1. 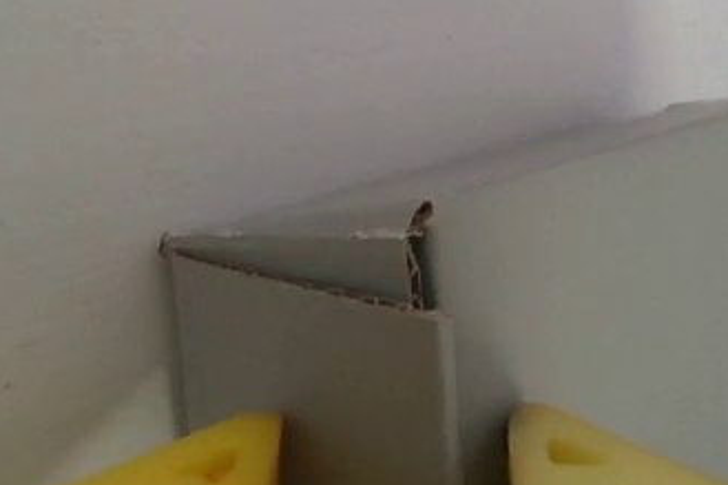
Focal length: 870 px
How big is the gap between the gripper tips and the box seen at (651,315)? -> 45 mm
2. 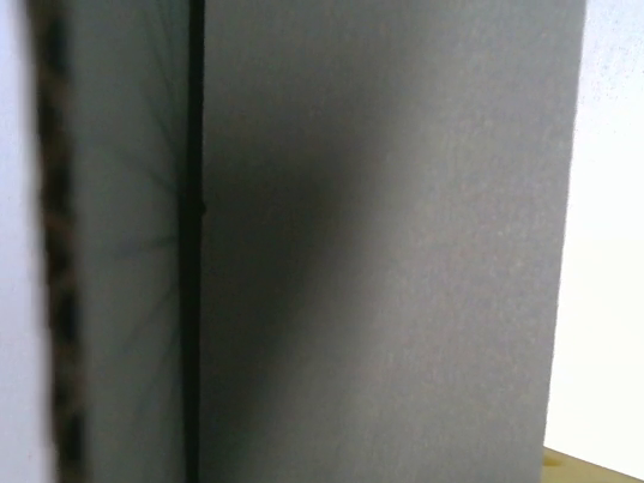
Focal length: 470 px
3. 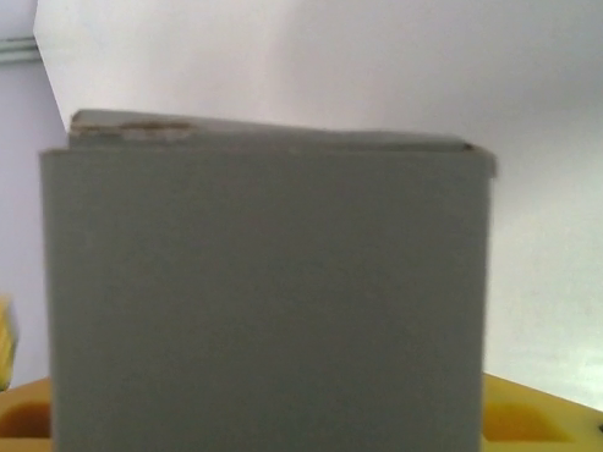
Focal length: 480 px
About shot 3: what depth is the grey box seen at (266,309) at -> 49 mm
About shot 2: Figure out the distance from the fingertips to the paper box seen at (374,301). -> 47 mm
